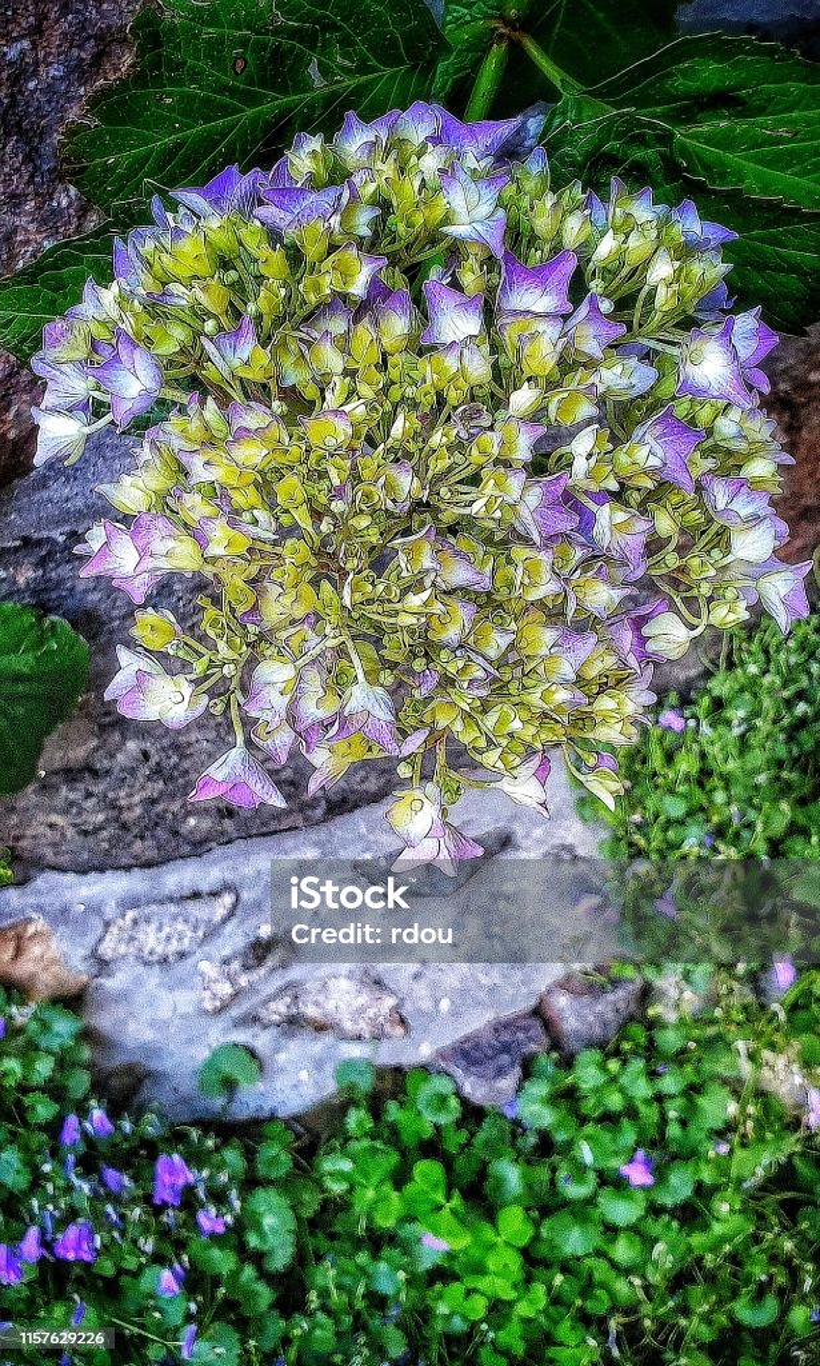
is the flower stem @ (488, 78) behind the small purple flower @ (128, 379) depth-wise Yep
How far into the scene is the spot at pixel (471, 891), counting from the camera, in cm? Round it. Around 46 cm
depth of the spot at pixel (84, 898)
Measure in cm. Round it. Around 45 cm
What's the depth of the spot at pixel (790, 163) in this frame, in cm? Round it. Around 30 cm
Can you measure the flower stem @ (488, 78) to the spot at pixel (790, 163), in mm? Around 77 mm
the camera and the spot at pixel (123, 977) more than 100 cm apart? Nope
